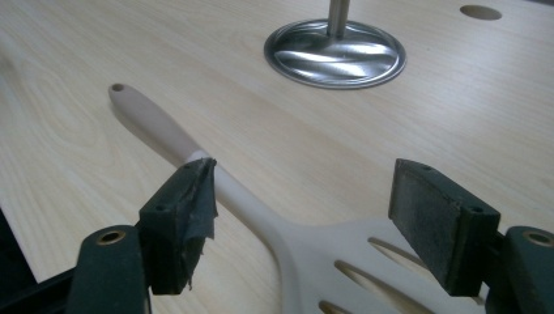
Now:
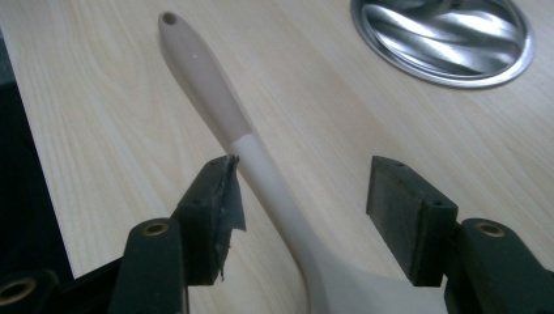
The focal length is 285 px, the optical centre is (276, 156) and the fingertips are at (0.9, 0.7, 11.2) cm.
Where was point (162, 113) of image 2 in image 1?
[122, 157]
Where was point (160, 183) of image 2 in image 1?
[127, 210]
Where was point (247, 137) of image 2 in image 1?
[197, 153]
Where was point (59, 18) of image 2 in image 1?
[19, 111]
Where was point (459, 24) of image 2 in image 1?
[350, 51]
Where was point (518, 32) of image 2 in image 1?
[393, 50]
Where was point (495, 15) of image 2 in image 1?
[374, 41]
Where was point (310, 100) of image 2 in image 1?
[246, 121]
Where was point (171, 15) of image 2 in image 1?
[119, 84]
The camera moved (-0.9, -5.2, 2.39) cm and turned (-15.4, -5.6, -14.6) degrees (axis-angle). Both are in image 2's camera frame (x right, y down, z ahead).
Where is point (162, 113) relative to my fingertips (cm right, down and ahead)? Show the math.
Match in image 1: (122, 157)
Lens distortion: small
Without the rotation = (122, 157) rotated by (15.4, 5.6, 14.6) degrees = (164, 45)
Parallax in y = 45 - 113 = -68 px
Pixels from centre = 45 - 156 = -111 px
Depth = (focal length * move down - pixels from centre * move ahead) / parallax = (285 * (-5.2) - (-111) * 2.39) / (-68) = (-1482 - (-265.29)) / (-68) = -1216.71 / (-68) = 17.9 cm
Right of the camera = (x - centre x) * depth / focal length = (162 - 276) * 17.9 / 285 = -7.2 cm
Down from the camera = (y - centre y) * depth / focal length = (113 - 156) * 17.9 / 285 = -2.7 cm
Offset = (right, down, depth) - fingertips = (-7.2, -2.7, 17.9) - (0.9, 0.7, 11.2) = (-8.1, -3.4, 6.7) cm
Would closing now pinch that exact spot? no
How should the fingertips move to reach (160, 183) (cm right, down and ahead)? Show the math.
Match in image 1: (127, 210)
Lens distortion: small
Without the rotation = (127, 210) rotated by (15.4, 5.6, 14.6) degrees = (162, 99)
Parallax in y = 99 - 183 = -84 px
Pixels from centre = 99 - 156 = -57 px
Depth = (focal length * move down - pixels from centre * move ahead) / parallax = (285 * (-5.2) - (-57) * 2.39) / (-84) = (-1482 - (-136.23)) / (-84) = -1345.77 / (-84) = 16.0 cm
Right of the camera = (x - centre x) * depth / focal length = (160 - 276) * 16.0 / 285 = -6.5 cm
Down from the camera = (y - centre y) * depth / focal length = (183 - 156) * 16.0 / 285 = 1.5 cm
Offset = (right, down, depth) - fingertips = (-6.5, 1.5, 16.0) - (0.9, 0.7, 11.2) = (-7.4, 0.8, 4.8) cm
Would closing now pinch that exact spot? no
